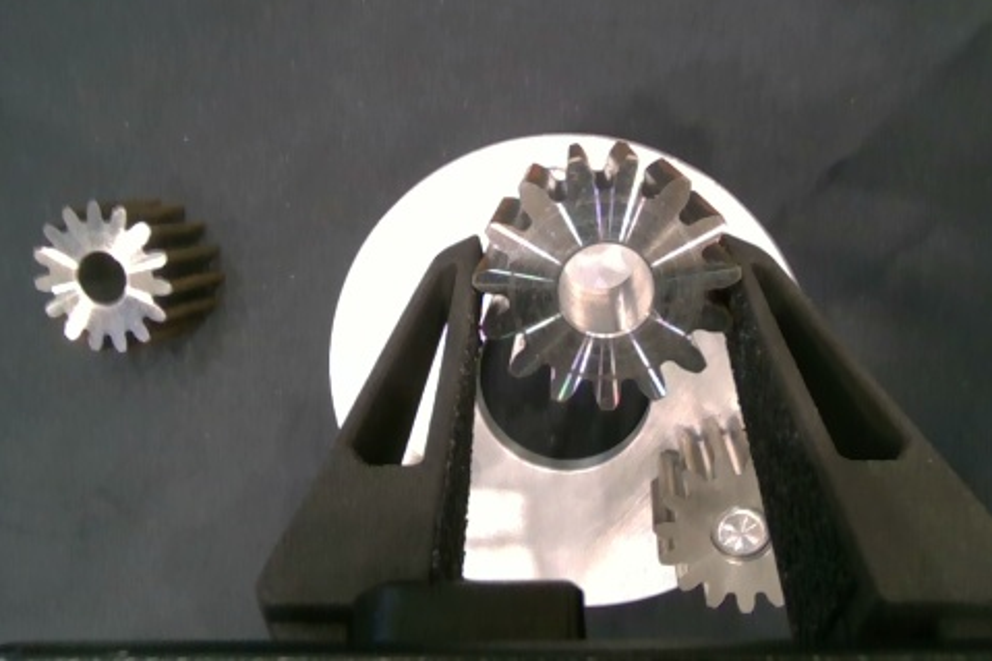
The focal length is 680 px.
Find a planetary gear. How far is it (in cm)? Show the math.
Pixel: (713, 535)
Endpoints: (688, 429), (726, 597)
Apparent span = √((726 - 688)² + (597 - 429)²) = 172 px
Actual span ≈ 4.2 cm
Depth = focal length · actual span / apparent span = 680 · 4.2 / 172 = 16.6 cm
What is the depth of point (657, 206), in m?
0.10
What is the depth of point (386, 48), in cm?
18.9
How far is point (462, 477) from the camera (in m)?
0.09
